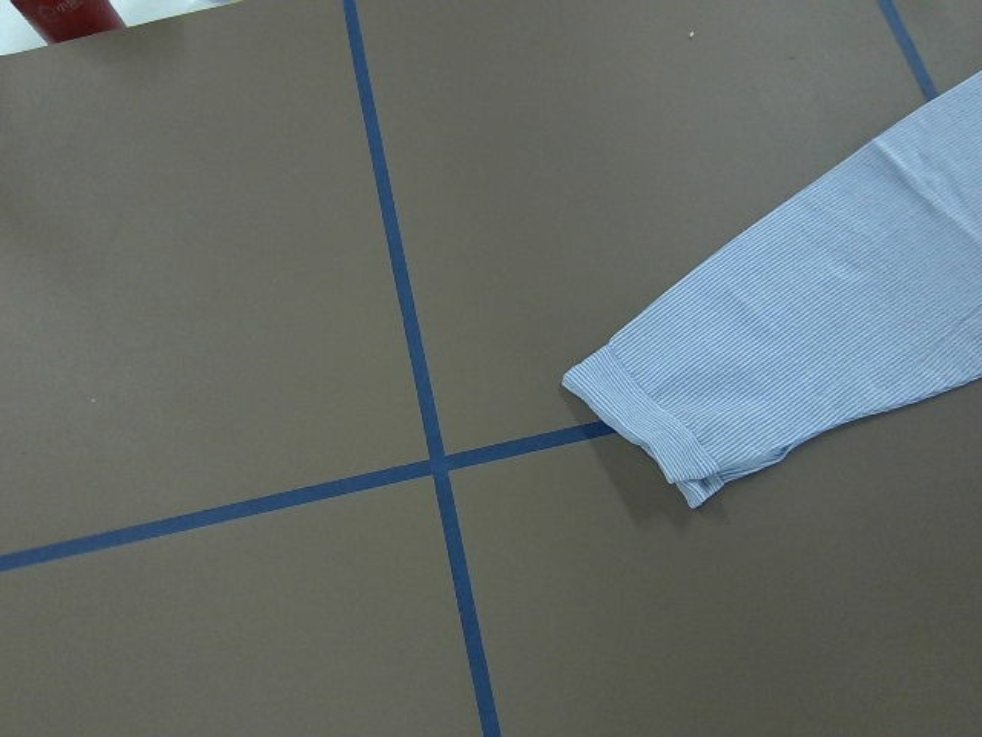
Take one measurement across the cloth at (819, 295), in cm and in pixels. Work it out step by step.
True span ≈ 15.0 cm
Opposite edges: (765, 218), (898, 406)
Span in pixels = √((898 - 765)² + (406 - 218)²) = 230 px
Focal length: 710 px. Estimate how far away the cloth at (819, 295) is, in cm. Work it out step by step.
Depth = focal length · true span / span in pixels = 710 · 15.0 / 230 = 46.3 cm
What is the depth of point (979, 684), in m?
0.40
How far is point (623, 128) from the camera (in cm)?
51.6
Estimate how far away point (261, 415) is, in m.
0.47
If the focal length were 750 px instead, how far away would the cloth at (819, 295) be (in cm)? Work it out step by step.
Depth = focal length · true span / span in pixels = 750 · 15.0 / 230 = 48.9 cm
